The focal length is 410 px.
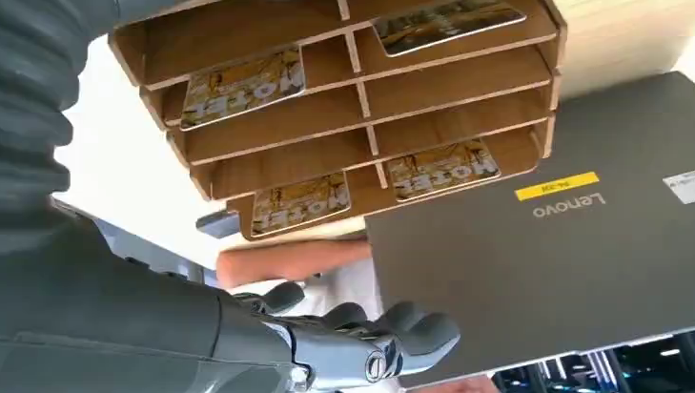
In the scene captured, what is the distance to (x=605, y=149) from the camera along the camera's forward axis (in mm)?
377

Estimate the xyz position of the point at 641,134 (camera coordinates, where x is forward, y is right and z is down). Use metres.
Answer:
(0.377, 0.271, -0.058)

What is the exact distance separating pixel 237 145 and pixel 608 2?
11.58 inches

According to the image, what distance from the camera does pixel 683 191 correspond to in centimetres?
33.3

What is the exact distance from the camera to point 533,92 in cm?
23.6

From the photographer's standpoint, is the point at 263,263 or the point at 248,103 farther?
the point at 263,263

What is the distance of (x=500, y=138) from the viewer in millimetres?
255

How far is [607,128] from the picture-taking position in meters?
0.390

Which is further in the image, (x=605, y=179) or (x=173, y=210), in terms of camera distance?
(x=173, y=210)

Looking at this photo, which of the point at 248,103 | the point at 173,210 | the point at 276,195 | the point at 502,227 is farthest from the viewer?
the point at 173,210

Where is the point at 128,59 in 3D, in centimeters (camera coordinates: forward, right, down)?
(18.0, -9.5, -5.9)

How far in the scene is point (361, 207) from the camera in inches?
9.84

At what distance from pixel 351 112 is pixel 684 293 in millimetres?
270

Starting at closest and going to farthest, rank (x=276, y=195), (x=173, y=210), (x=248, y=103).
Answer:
(x=248, y=103), (x=276, y=195), (x=173, y=210)

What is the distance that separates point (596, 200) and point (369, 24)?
271mm

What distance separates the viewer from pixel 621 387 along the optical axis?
16.490 feet

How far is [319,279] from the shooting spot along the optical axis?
679 millimetres

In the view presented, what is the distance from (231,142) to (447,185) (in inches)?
4.52

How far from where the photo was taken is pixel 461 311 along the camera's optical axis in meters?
0.316

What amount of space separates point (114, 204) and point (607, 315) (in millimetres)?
471

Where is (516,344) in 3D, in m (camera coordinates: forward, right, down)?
(0.291, 0.121, 0.107)

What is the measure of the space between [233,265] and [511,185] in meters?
0.411

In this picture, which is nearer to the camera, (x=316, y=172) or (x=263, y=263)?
(x=316, y=172)
